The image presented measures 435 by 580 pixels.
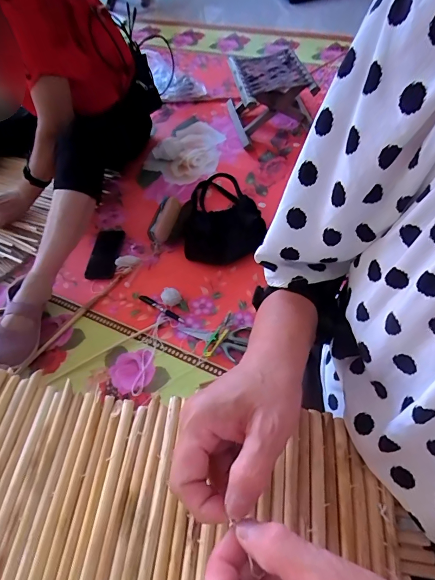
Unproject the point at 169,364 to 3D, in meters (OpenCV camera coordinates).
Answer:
(-0.106, 0.164, 0.801)

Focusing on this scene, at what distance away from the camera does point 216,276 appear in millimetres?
918

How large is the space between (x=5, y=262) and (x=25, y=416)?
0.776m

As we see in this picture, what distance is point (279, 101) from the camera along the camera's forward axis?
3.695 ft

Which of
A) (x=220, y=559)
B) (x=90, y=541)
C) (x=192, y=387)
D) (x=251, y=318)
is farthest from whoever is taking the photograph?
(x=251, y=318)

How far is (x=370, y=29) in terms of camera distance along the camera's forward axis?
22.1cm

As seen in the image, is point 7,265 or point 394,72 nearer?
point 394,72

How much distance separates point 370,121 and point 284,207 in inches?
3.28

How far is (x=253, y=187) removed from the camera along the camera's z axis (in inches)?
42.78

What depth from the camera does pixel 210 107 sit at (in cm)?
131.3

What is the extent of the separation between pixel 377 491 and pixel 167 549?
162 millimetres

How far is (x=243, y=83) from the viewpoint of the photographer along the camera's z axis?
1093 millimetres

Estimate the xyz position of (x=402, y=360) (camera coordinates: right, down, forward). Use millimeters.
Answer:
(129, 49, 253)

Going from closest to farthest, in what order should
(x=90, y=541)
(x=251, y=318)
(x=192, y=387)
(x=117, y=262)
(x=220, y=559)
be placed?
(x=220, y=559), (x=90, y=541), (x=192, y=387), (x=251, y=318), (x=117, y=262)

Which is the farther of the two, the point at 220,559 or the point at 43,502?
the point at 43,502

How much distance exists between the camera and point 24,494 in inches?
11.12

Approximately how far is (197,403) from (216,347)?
1.864 feet

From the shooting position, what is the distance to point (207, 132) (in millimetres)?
1243

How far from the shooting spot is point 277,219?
291 millimetres

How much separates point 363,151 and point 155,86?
4.066 ft

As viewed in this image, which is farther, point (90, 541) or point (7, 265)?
point (7, 265)

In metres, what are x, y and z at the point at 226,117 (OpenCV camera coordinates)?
(0.034, -0.612, 1.292)
